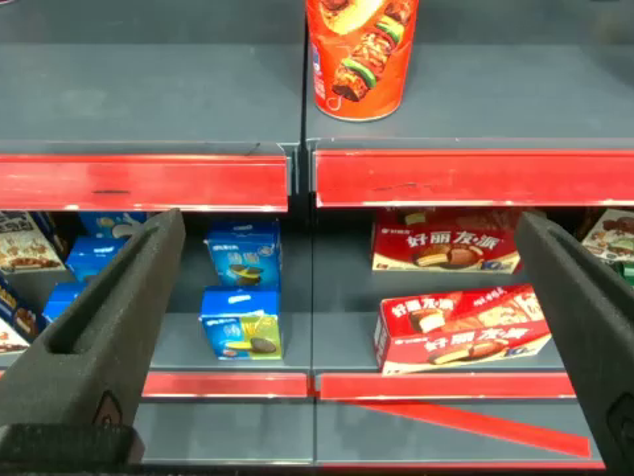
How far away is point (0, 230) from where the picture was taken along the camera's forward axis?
24.72 inches

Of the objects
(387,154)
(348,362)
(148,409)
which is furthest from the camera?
(148,409)

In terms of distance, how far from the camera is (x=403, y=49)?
28.0 centimetres

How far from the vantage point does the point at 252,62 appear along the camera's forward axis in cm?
35.7

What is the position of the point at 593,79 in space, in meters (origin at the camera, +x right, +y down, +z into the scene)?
(0.221, -0.126, 0.337)

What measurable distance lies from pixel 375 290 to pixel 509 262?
0.690 ft

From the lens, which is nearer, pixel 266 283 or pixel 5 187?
pixel 5 187

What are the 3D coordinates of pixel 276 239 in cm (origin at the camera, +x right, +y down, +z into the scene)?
(-5.4, 0.4, 58.8)

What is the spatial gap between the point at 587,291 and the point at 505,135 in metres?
0.236

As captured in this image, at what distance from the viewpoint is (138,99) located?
330mm

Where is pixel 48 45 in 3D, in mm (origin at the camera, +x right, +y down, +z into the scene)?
(-239, -171, 382)

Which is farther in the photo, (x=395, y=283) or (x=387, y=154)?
(x=395, y=283)

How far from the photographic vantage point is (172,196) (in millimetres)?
307

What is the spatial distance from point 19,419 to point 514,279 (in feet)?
2.308

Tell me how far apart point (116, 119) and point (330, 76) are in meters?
0.160

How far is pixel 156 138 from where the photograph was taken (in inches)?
11.85

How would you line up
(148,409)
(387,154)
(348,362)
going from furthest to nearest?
(148,409) > (348,362) > (387,154)

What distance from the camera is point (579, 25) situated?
15.34 inches

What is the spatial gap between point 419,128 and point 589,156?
117 mm

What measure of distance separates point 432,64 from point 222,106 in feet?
0.574

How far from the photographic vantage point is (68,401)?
2.60 inches

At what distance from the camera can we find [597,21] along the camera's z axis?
0.393 meters

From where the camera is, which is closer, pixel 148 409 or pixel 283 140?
pixel 283 140
